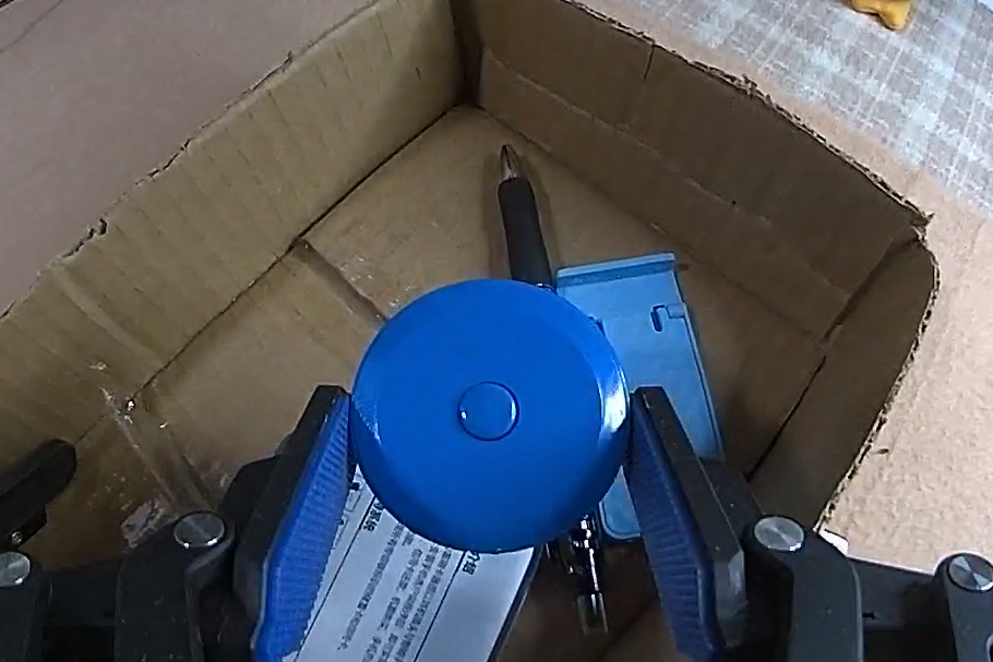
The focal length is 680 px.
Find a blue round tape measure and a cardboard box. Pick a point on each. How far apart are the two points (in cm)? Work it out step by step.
Blue round tape measure: pixel (486, 399), depth ~ 11.0 cm
Cardboard box: pixel (238, 281), depth ~ 20.6 cm
Offset in the image plane ~ 8.1 cm
Depth offset = 20.6 - 11.0 = 9.6 cm
Distance = sqrt(offset in the image plane**2 + depth offset**2) = sqrt(8.1**2 + 9.6**2) = 12.6 cm
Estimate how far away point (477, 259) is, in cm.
20.9
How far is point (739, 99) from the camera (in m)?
0.161
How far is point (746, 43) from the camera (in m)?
0.264
